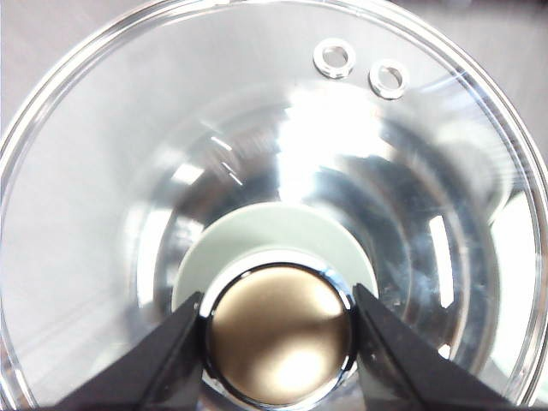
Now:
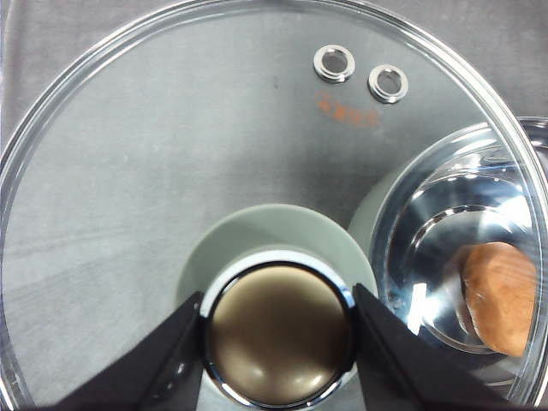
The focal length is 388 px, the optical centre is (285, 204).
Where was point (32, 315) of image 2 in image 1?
out of view
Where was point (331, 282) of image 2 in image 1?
moved
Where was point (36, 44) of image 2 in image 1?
out of view
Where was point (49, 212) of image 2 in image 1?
out of view
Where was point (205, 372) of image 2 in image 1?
on the gripper
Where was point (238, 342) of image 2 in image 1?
moved
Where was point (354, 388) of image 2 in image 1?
on the gripper
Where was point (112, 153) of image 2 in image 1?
out of view
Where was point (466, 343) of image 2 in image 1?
hidden
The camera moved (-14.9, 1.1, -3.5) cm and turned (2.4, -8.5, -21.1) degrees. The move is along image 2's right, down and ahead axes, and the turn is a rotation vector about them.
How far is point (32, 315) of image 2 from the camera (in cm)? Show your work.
In image 1: out of view, so can't triangulate
Estimated depth ≈ 42.7 cm
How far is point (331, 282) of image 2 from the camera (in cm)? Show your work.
In image 1: it moved, so can't triangulate
Estimated depth ≈ 10.0 cm
